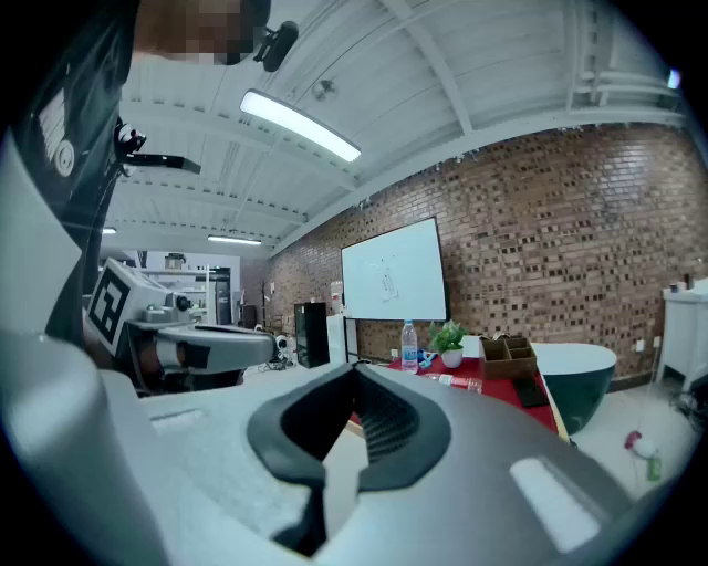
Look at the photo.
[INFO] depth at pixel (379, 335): 208.6 centimetres.
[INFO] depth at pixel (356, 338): 235.2 centimetres.
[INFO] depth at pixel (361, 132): 155.6 centimetres.
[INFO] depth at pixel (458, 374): 55.2 centimetres.
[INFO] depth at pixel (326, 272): 285.9 centimetres.
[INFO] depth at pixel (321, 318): 270.8 centimetres.
